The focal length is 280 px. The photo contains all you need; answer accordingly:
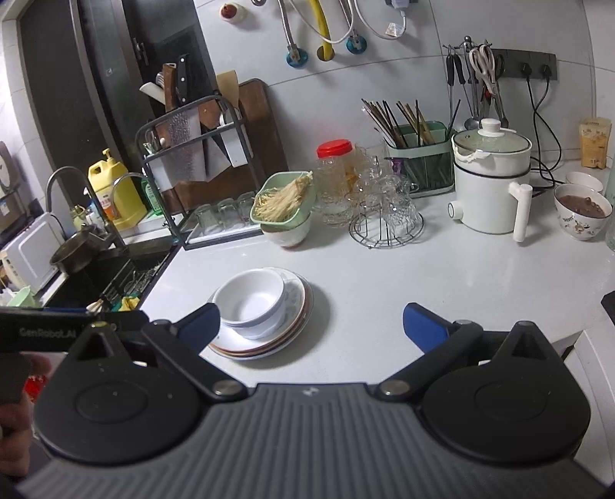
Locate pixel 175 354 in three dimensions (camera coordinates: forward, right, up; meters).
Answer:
(0.067, -0.037, -0.033)

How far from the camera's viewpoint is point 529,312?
1.094 ft

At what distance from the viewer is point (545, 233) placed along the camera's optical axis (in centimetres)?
45.3

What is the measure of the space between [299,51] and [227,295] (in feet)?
1.956

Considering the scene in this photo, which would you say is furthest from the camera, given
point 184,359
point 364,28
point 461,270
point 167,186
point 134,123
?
point 134,123

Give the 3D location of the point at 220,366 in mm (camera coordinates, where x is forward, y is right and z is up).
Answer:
(410, -147, -212)

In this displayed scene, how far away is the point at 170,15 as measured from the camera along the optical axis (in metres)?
0.662

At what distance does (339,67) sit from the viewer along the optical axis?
64.3 cm

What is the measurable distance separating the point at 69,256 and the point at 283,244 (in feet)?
3.212

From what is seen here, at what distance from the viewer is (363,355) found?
14.76 inches

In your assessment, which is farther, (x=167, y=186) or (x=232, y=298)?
(x=167, y=186)

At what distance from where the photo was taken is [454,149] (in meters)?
0.500

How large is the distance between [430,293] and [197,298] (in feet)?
1.542

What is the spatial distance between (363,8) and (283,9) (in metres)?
0.202

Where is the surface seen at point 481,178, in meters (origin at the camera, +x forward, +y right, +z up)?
(0.454, 0.313, 0.105)

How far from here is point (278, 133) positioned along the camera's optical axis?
750 mm

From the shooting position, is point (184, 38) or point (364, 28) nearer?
point (364, 28)

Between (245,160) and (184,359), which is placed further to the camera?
(245,160)

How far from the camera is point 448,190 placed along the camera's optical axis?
0.680 meters

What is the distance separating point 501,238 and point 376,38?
1.851 ft

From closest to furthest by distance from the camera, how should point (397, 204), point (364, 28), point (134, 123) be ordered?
point (397, 204) → point (364, 28) → point (134, 123)

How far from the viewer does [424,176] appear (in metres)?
0.670

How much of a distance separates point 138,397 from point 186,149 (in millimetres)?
686
